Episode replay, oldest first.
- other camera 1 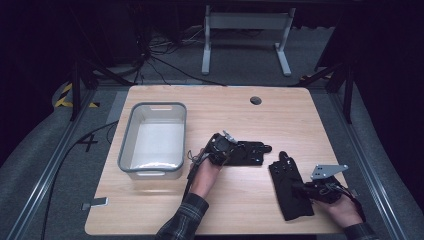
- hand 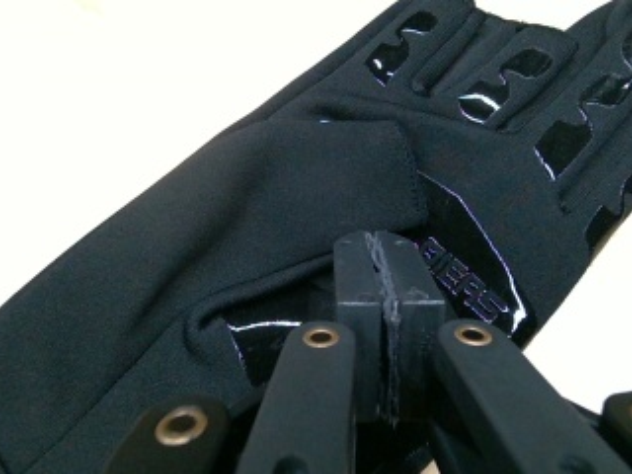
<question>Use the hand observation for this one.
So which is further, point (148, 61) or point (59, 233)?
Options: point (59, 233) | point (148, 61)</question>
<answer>point (148, 61)</answer>
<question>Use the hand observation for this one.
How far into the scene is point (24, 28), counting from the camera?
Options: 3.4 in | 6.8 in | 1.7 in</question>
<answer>6.8 in</answer>
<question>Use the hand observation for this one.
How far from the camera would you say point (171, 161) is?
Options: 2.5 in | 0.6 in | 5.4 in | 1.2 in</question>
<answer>5.4 in</answer>
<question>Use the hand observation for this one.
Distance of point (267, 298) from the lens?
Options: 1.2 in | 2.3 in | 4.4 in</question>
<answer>4.4 in</answer>
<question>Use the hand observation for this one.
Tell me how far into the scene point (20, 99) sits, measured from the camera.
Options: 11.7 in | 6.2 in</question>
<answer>6.2 in</answer>
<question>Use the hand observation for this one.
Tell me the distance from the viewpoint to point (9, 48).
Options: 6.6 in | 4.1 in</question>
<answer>6.6 in</answer>
